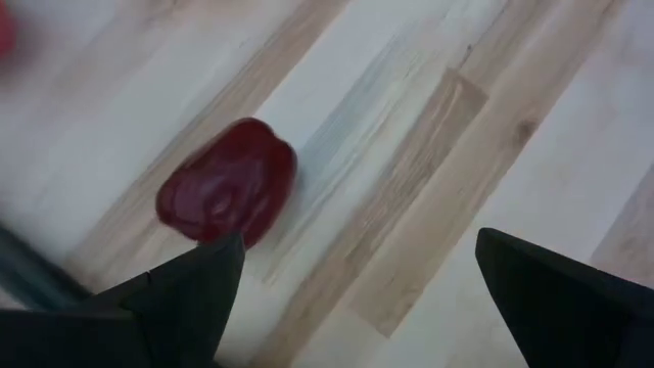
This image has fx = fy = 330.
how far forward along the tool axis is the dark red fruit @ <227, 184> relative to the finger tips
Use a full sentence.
The forward offset of the dark red fruit @ <227, 184> from the gripper's fingertips along the gripper's pointing direction is 75 millimetres.
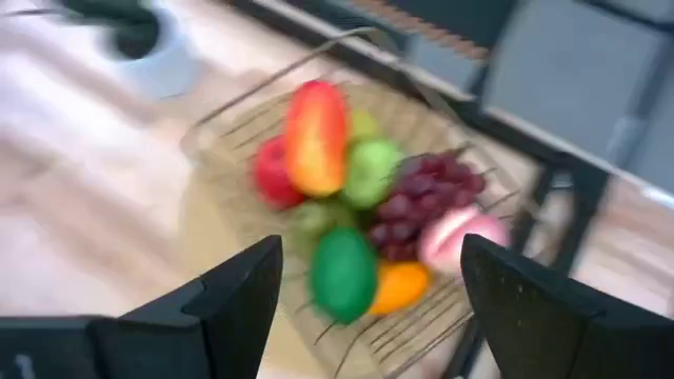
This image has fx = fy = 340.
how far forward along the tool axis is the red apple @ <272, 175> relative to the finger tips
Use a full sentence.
The forward offset of the red apple @ <272, 175> from the gripper's fingertips along the gripper's pointing direction is 242 millimetres.
